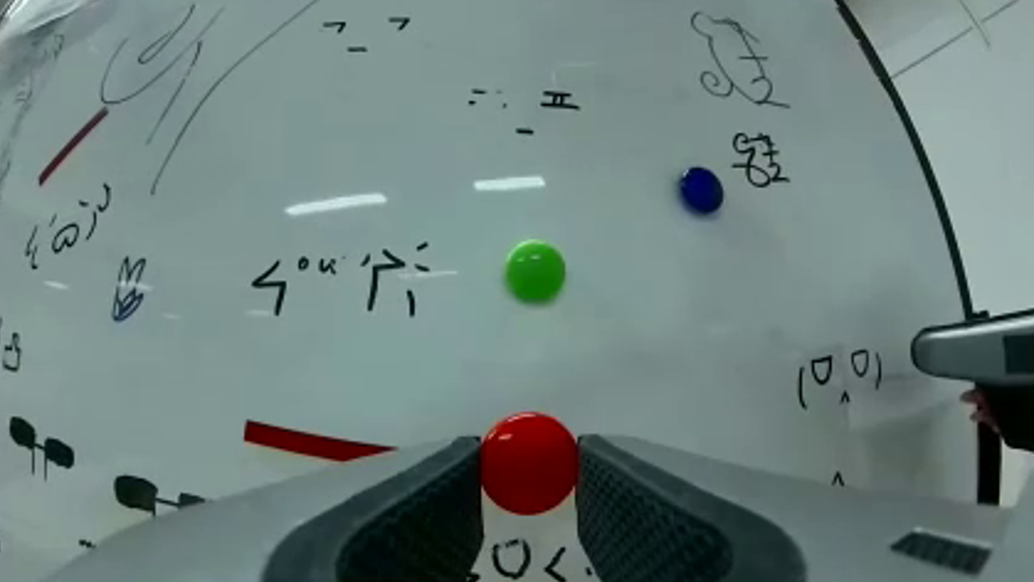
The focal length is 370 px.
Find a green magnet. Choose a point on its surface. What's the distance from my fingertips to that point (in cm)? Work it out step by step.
Where the fingertips would meet: pixel (547, 428), depth ≈ 11.0 cm
Green magnet: pixel (534, 270), depth ≈ 17.9 cm
Ahead = object depth - fingertip depth = 17.9 - 11.0 = 6.9 cm
Right of the fingertips ≈ -0.2 cm
Down from the fingertips ≈ -4.7 cm
Total distance = √(ahead² + right² + down²) = √(6.9² + (-0.2)² + (-4.7)²) = 8.4 cm
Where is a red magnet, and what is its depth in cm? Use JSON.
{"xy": [529, 457], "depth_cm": 10.9}
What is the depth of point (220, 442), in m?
0.14
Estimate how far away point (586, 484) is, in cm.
10.4
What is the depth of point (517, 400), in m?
0.17
